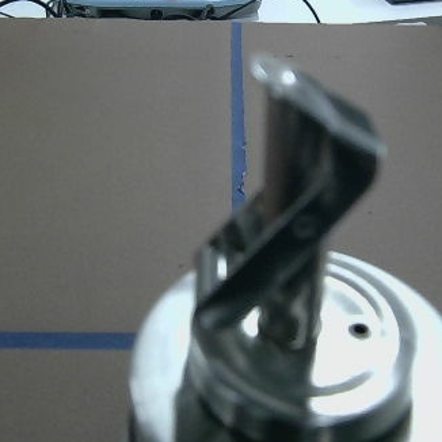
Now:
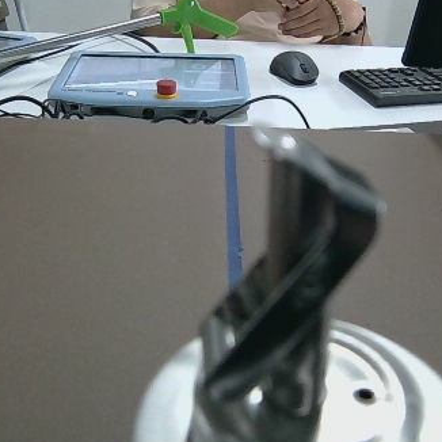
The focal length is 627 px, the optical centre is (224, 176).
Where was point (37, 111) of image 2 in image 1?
[41, 13]
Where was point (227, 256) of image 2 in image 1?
[231, 150]
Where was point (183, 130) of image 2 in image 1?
[189, 28]
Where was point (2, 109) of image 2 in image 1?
[5, 12]
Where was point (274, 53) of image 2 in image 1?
out of view
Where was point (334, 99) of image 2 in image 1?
out of view
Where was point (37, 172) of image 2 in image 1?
[40, 72]
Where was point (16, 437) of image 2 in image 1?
[25, 317]
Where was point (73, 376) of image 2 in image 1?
[79, 262]
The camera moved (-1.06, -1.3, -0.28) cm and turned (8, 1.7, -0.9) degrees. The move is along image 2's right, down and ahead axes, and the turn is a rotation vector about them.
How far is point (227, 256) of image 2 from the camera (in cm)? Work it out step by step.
In image 1: (231, 150)
Lens distortion: small
With the camera's turn undone = (231, 150) rotated by (-8, -1.7, 0.9) degrees = (212, 238)
Parallax in y = 238 - 256 = -18 px
Pixels from centre = 238 - 176 = 62 px
Depth = (focal length * move down - pixels from centre * move ahead) / parallax = (627 * (-1.3) - 62 * (-0.28)) / (-18) = (-815.1 - (-17.36)) / (-18) = -797.74 / (-18) = 44.3 cm
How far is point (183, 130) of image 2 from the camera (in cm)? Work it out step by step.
In image 1: (189, 28)
Lens distortion: small
With the camera's turn undone = (189, 28) rotated by (-8, -1.7, 0.9) degrees = (173, 117)
Parallax in y = 117 - 130 = -13 px
Pixels from centre = 117 - 176 = -59 px
Depth = (focal length * move down - pixels from centre * move ahead) / parallax = (627 * (-1.3) - (-59) * (-0.28)) / (-13) = (-815.1 - 16.52) / (-13) = -831.62 / (-13) = 64.0 cm
